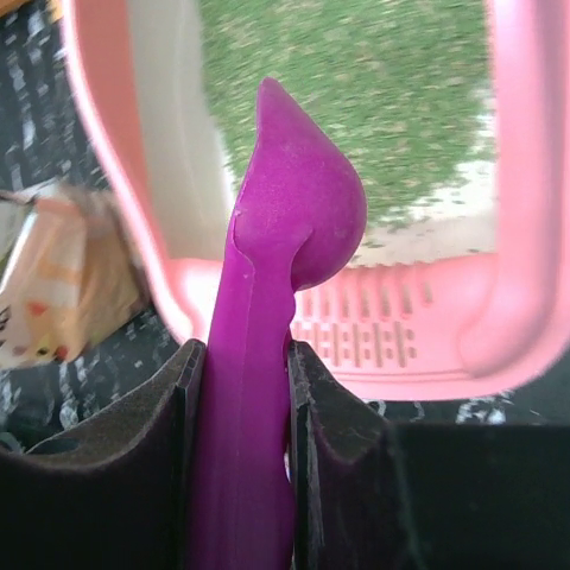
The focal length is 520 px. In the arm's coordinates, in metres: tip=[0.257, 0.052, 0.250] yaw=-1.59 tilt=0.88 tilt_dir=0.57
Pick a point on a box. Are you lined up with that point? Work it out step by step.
Box: pixel (548, 214)
Going straight down, the gripper lands at: (417, 279)
Gap right in the image ≈ 0.061 m
Gap up in the image ≈ 0.036 m
Image right, in the arm's axes = (cos(yaw), sin(yaw)) = (cos(-1.59), sin(-1.59)) = (-0.019, -1.000)
Image up, in the arm's axes = (-sin(yaw), cos(yaw)) = (1.000, -0.019)
Move = gap right × image right + gap up × image up = 0.061 × (-0.019, -1.000) + 0.036 × (1.000, -0.019) = (0.035, -0.062) m
Target = tip + move = (0.257, 0.052) + (0.035, -0.062) = (0.292, -0.010) m
Length of the move = √(0.035² + (-0.062)²) = 0.071 m
Lined up (within 0.02 m)? 0.071 ≥ 0.02, so no
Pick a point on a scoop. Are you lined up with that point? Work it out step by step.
Scoop: pixel (292, 226)
Going straight down, the gripper lands at: (417, 279)
Gap right in the image ≈ 0.000 m
Gap up in the image ≈ 0.035 m
Image right, in the arm's axes = (cos(yaw), sin(yaw)) = (cos(-1.59), sin(-1.59)) = (-0.019, -1.000)
Image up, in the arm's axes = (-sin(yaw), cos(yaw)) = (1.000, -0.019)
Move = gap right × image right + gap up × image up = 0.000 × (-0.019, -1.000) + 0.035 × (1.000, -0.019) = (0.035, -0.001) m
Target = tip + move = (0.257, 0.052) + (0.035, -0.001) = (0.292, 0.051) m
Length of the move = √(0.035² + (-0.001)²) = 0.035 m
Lined up (within 0.02 m)? 0.035 ≥ 0.02, so no
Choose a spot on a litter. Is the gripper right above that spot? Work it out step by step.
Litter: pixel (363, 95)
Going straight down, the gripper lands at: (417, 279)
Gap right in the image ≈ -0.064 m
Gap up in the image ≈ 0.111 m
Image right, in the arm's axes = (cos(yaw), sin(yaw)) = (cos(-1.59), sin(-1.59)) = (-0.019, -1.000)
Image up, in the arm's axes = (-sin(yaw), cos(yaw)) = (1.000, -0.019)
Move = gap right × image right + gap up × image up = -0.064 × (-0.019, -1.000) + 0.111 × (1.000, -0.019) = (0.112, 0.062) m
Target = tip + move = (0.257, 0.052) + (0.112, 0.062) = (0.369, 0.114) m
Length of the move = √(0.112² + 0.062²) = 0.128 m
Lined up (within 0.02 m)? 0.128 ≥ 0.02, so no
